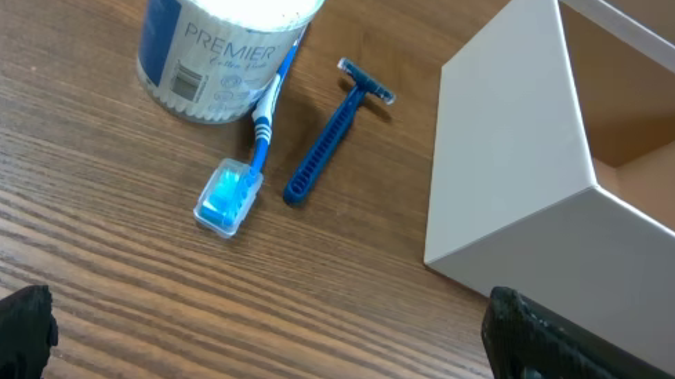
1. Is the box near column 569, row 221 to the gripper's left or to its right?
Right, judging by the image.
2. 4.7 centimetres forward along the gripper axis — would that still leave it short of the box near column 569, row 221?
yep
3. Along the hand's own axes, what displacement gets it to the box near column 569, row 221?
It's 12.7 centimetres to the right, 3.8 centimetres down and 8.6 centimetres forward.
